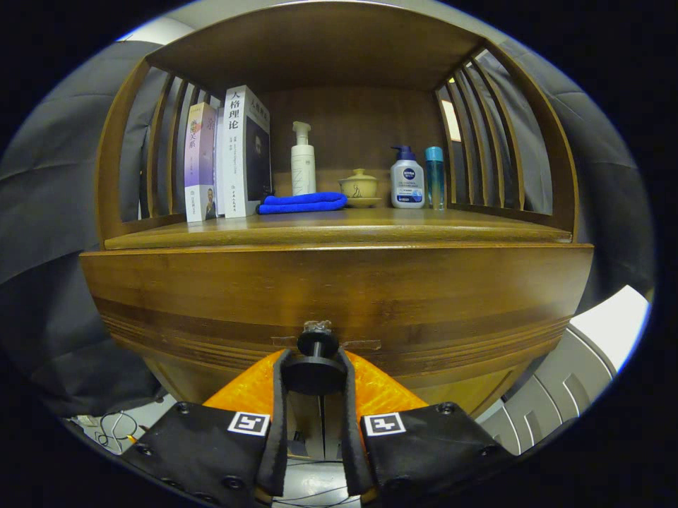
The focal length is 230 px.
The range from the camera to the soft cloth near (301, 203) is 34.2 cm.
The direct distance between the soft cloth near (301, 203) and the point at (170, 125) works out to 30.2 cm.
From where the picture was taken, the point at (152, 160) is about 23.9 cm away.
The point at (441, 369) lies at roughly 15.8 cm from the camera.
